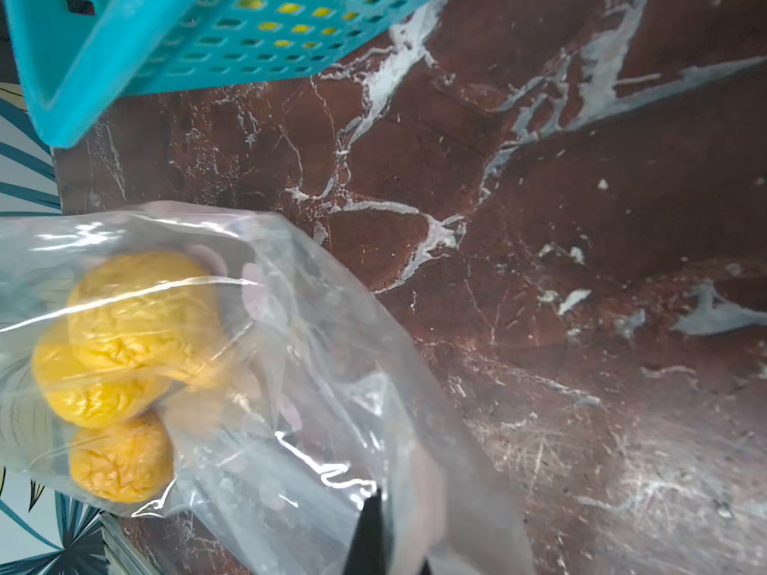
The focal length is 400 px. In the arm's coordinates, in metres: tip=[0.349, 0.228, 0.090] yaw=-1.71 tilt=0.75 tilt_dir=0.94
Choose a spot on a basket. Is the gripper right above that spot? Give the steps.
Basket: at (166, 12)
Where the gripper would land: (515, 406)
Error right in the picture: about -0.027 m
Error up in the picture: about 0.100 m
Picture right, in the arm's axes = (cos(yaw), sin(yaw)) = (cos(-1.71), sin(-1.71)) = (-0.139, -0.990)
Picture up, in the arm's axes = (-sin(yaw), cos(yaw)) = (0.990, -0.139)
Move = error right * picture right + error up * picture up = -0.027 * (-0.139, -0.990) + 0.100 * (0.990, -0.139) = (0.103, 0.013) m
Goal = tip + move = (0.349, 0.228) + (0.103, 0.013) = (0.452, 0.241) m
Length of the move = sqrt(0.103^2 + 0.013^2) = 0.104 m
Lined up (within 0.02 m)? 0.104 >= 0.02, so no
